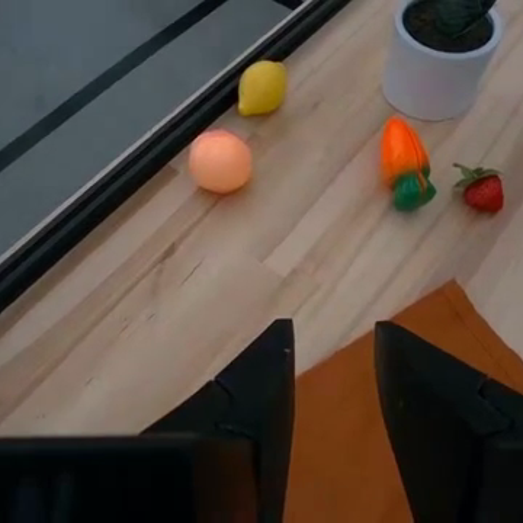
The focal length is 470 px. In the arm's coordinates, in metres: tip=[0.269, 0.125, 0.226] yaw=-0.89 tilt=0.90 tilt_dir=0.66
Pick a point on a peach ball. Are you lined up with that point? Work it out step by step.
Peach ball: pixel (221, 153)
Where the gripper would land, going straight down: (301, 479)
Gap right in the image ≈ -0.065 m
Gap up in the image ≈ 0.237 m
Image right, in the arm's axes = (cos(yaw), sin(yaw)) = (cos(-0.89), sin(-0.89)) = (0.629, -0.777)
Image up, in the arm's axes = (-sin(yaw), cos(yaw)) = (0.777, 0.629)
Move = gap right × image right + gap up × image up = -0.065 × (0.629, -0.777) + 0.237 × (0.777, 0.629) = (0.143, 0.200) m
Goal = tip + move = (0.269, 0.125) + (0.143, 0.200) = (0.412, 0.325) m
Distance to move = √(0.143² + 0.200²) = 0.246 m
Lined up (within 0.02 m)? 0.246 ≥ 0.02, so no
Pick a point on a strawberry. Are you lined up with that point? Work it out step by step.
Strawberry: pixel (480, 182)
Where the gripper would land, going straight down: (301, 479)
Gap right in the image ≈ 0.150 m
Gap up in the image ≈ 0.225 m
Image right, in the arm's axes = (cos(yaw), sin(yaw)) = (cos(-0.89), sin(-0.89)) = (0.629, -0.777)
Image up, in the arm's axes = (-sin(yaw), cos(yaw)) = (0.777, 0.629)
Move = gap right × image right + gap up × image up = 0.150 × (0.629, -0.777) + 0.225 × (0.777, 0.629) = (0.269, 0.025) m
Goal = tip + move = (0.269, 0.125) + (0.269, 0.025) = (0.538, 0.150) m
Distance to move = √(0.269² + 0.025²) = 0.270 m
Lined up (within 0.02 m)? 0.270 ≥ 0.02, so no
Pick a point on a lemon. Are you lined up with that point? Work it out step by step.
Lemon: pixel (263, 82)
Where the gripper would land, going straight down: (301, 479)
Gap right in the image ≈ -0.035 m
Gap up in the image ≈ 0.329 m
Image right, in the arm's axes = (cos(yaw), sin(yaw)) = (cos(-0.89), sin(-0.89)) = (0.629, -0.777)
Image up, in the arm's axes = (-sin(yaw), cos(yaw)) = (0.777, 0.629)
Move = gap right × image right + gap up × image up = -0.035 × (0.629, -0.777) + 0.329 × (0.777, 0.629) = (0.234, 0.234) m
Goal = tip + move = (0.269, 0.125) + (0.234, 0.234) = (0.503, 0.359) m
Distance to move = √(0.234² + 0.234²) = 0.331 m
Lined up (within 0.02 m)? 0.331 ≥ 0.02, so no
